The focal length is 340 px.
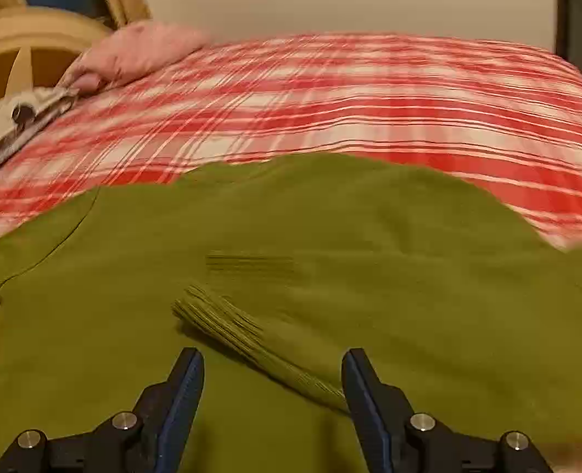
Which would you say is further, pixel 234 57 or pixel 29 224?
pixel 234 57

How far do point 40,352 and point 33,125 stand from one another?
84.7 cm

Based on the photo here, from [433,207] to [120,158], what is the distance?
0.394m

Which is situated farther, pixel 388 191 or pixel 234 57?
pixel 234 57

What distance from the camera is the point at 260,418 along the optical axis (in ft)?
0.452

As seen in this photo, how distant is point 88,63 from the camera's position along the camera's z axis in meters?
0.870

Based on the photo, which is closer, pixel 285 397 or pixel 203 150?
pixel 285 397

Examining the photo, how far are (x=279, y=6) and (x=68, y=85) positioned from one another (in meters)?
1.115

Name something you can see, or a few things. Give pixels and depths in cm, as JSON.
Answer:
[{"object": "plaid cover", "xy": [432, 110], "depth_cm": 39.6}, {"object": "pink pillow", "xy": [141, 52], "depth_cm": 92.5}]

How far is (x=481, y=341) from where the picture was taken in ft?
0.467

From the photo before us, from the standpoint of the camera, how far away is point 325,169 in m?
0.285

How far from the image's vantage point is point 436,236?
0.680 feet

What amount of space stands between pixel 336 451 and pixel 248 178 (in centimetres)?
24.5

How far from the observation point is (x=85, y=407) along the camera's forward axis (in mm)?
151

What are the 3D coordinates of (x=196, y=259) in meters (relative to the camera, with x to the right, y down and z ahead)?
(-0.067, 0.016, 0.234)

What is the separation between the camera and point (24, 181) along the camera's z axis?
45.6cm

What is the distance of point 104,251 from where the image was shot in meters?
0.254

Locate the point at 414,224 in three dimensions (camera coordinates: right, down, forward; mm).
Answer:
(84, -9, 220)
